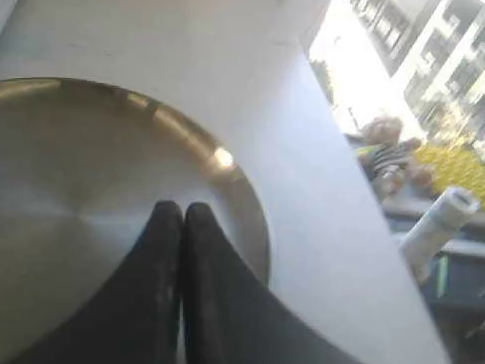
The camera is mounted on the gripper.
Query: Are my fingertips within 4 inches of the tray @ (12, 189)? Answer yes or no.
Result: No
